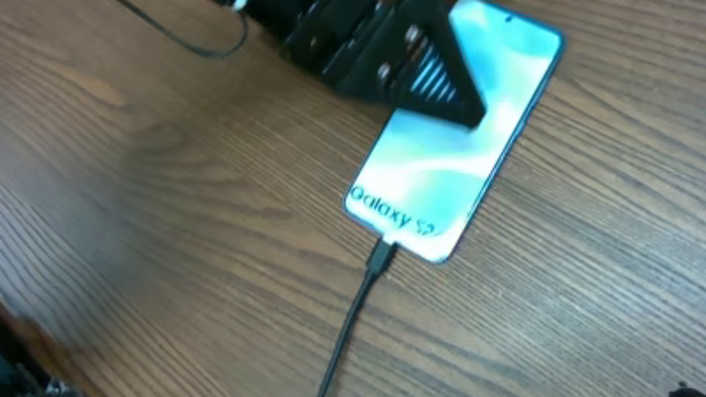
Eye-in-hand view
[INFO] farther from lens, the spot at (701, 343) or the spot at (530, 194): spot at (530, 194)
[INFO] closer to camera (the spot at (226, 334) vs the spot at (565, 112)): spot at (565, 112)
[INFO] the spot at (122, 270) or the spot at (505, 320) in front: spot at (505, 320)
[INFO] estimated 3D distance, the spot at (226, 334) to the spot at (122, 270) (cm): 10.7
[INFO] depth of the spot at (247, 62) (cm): 43.8
